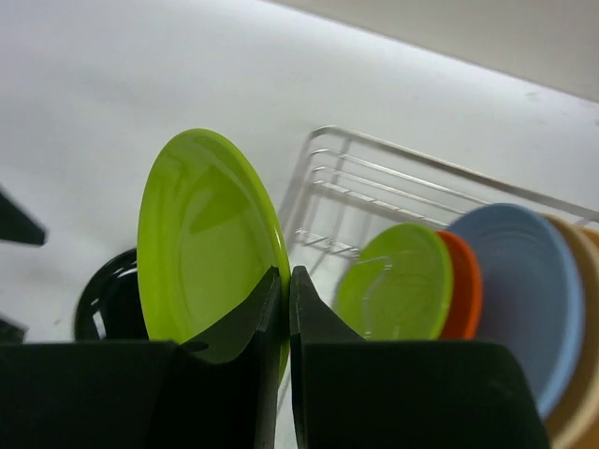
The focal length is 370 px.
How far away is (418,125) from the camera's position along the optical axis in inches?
18.61

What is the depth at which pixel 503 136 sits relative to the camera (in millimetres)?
477

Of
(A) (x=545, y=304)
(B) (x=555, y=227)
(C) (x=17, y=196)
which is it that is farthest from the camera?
(C) (x=17, y=196)

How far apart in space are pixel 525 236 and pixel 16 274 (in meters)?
0.48

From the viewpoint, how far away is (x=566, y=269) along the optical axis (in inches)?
8.59

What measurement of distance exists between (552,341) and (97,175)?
45.5 centimetres

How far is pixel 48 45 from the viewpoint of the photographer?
0.47 meters

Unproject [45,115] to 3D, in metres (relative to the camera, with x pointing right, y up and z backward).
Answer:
(-0.310, 0.135, -0.443)

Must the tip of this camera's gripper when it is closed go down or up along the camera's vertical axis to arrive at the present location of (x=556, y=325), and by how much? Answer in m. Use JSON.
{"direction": "down", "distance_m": 0.039}

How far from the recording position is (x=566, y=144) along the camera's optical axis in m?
0.48

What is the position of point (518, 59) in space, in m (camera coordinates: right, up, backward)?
(0.284, 0.220, -0.479)

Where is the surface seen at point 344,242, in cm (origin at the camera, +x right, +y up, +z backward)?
(4.9, -1.8, -42.0)

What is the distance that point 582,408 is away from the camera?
19.8 centimetres

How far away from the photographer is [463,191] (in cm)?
44.9

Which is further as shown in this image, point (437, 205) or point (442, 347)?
point (437, 205)

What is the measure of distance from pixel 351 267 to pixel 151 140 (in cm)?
28.0

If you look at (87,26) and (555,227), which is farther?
(87,26)

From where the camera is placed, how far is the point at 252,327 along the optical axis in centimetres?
8.6

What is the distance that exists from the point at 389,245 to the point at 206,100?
0.29 m

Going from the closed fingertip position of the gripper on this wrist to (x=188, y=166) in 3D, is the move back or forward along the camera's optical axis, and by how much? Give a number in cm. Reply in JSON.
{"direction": "forward", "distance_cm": 5.2}

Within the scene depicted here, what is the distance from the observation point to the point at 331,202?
17.06 inches

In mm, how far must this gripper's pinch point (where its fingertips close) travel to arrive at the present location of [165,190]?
111

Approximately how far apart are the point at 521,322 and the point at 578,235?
69 mm

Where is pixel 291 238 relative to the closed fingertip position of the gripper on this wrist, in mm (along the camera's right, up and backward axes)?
(-6, 6, -267)

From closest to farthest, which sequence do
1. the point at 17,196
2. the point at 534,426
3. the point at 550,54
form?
1. the point at 534,426
2. the point at 17,196
3. the point at 550,54

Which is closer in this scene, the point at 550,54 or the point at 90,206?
the point at 90,206

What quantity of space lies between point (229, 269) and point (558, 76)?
1.726 feet
